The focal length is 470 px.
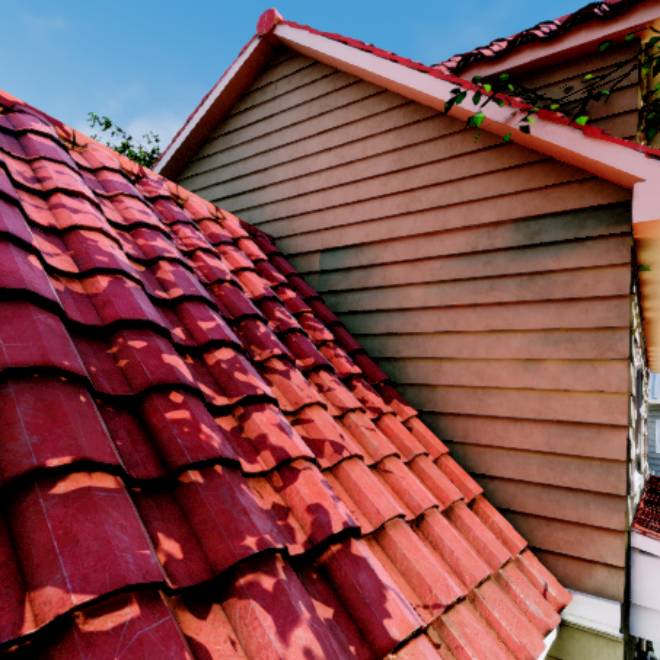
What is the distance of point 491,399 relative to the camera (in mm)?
4020

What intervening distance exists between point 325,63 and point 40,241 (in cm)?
479

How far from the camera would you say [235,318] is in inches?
128

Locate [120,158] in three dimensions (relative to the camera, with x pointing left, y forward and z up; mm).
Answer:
(1882, 4259, 1527)

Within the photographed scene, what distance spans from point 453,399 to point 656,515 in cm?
220

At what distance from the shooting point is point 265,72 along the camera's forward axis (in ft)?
21.8

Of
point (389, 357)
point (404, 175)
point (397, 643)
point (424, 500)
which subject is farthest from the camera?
point (404, 175)

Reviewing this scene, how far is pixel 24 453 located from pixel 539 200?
417 centimetres

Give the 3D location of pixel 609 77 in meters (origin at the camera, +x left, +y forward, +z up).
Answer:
(-2.57, 4.49, 2.30)

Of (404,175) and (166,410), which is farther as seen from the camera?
(404,175)

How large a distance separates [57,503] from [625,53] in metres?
5.57

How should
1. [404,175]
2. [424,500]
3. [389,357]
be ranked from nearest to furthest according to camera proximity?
[424,500]
[389,357]
[404,175]

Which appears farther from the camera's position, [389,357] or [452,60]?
[452,60]

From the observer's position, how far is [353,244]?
5.20 m

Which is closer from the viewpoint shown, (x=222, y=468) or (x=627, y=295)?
(x=222, y=468)

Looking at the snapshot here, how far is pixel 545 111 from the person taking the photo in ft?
13.1

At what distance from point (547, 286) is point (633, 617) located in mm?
2536

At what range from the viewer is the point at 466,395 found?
4152 mm

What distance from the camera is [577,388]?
3.66 metres

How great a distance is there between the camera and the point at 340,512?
2.11 m

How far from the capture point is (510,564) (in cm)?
300

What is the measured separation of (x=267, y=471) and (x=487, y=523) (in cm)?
214

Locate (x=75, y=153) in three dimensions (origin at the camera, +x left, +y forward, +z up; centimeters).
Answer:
(208, 386, 142)
